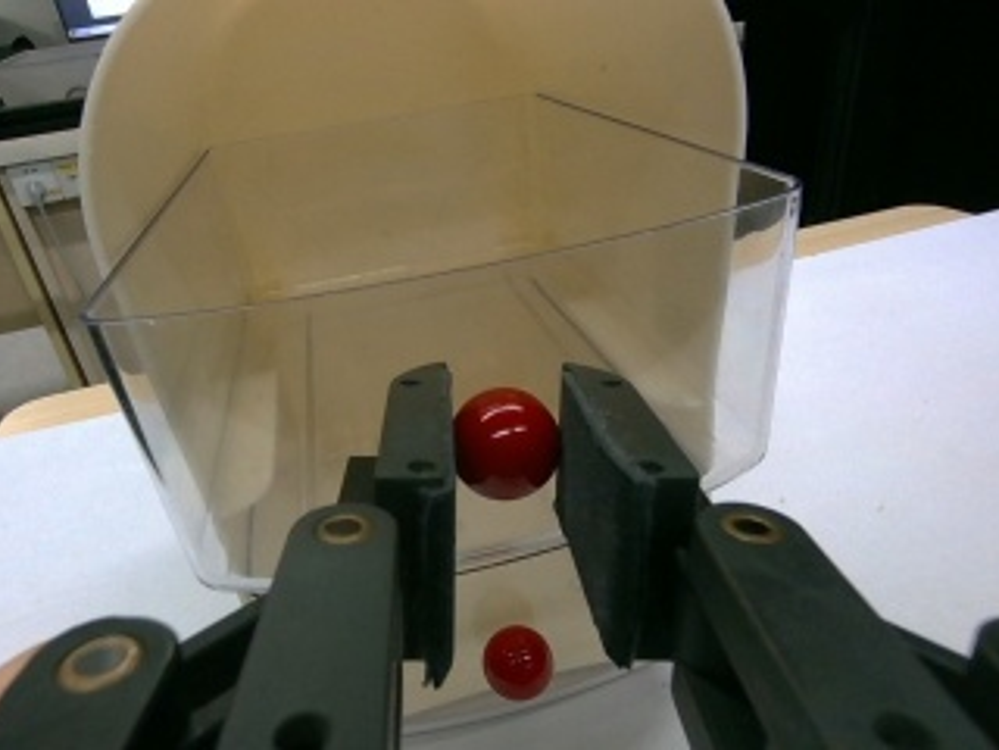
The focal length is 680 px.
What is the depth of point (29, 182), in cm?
131.9
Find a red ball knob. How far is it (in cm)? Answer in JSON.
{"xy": [507, 442], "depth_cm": 9.5}
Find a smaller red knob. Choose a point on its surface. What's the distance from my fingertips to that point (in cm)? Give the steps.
Where the fingertips would meet: at (507, 420), depth ≈ 11.4 cm
Smaller red knob: at (516, 660), depth ≈ 16.1 cm
Forward = object depth − fingertip depth = 16.1 − 11.4 = 4.7 cm
Right of the fingertips ≈ 0.6 cm
Down from the fingertips ≈ 6.0 cm
Distance = √(forward² + right² + down²) = √(4.7² + 0.6² + 6.0²) = 7.6 cm
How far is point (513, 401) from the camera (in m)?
0.097
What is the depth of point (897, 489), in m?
0.276
